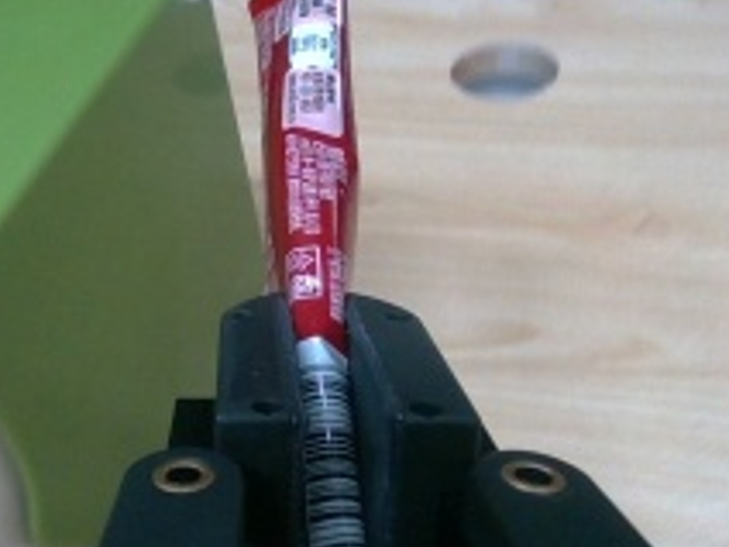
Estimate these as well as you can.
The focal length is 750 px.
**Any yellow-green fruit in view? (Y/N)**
N

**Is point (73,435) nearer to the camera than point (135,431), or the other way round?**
Point (73,435) is closer.

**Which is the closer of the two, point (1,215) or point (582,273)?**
It looks like point (1,215) is nearer.

